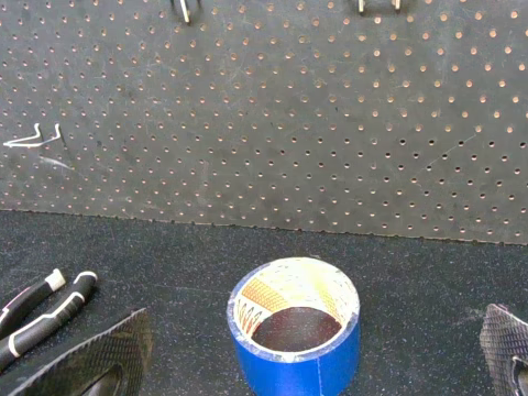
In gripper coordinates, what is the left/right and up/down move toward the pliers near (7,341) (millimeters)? 239 mm to the left / 150 mm down
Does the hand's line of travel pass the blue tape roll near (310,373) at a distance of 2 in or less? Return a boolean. false
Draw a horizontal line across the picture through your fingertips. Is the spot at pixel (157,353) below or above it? below
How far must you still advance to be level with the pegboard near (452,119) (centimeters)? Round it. about 24 cm
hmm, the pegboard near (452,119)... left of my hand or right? right
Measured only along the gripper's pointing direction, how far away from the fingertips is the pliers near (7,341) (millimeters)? about 112 mm
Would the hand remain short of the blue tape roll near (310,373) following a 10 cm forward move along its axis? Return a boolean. false
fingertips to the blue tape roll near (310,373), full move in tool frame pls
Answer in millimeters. 5 mm to the left / 118 mm down / 66 mm forward
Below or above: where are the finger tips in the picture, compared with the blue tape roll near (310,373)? above
